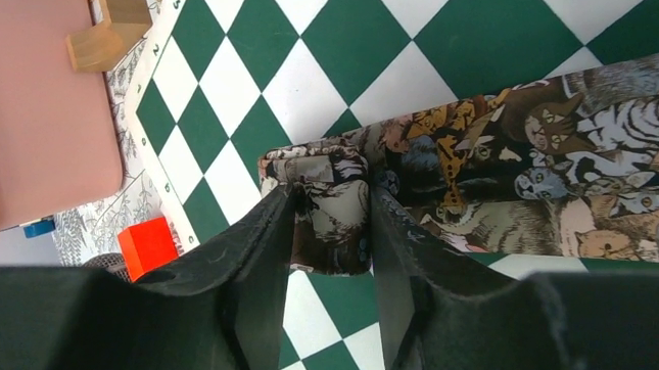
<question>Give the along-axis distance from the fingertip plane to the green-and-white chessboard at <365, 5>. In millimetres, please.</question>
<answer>57</answer>
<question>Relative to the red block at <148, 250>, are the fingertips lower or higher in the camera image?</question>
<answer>higher</answer>
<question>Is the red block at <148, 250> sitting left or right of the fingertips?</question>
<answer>left</answer>
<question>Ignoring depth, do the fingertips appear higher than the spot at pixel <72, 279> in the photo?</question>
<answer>yes</answer>
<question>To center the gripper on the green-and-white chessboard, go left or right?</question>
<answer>right</answer>
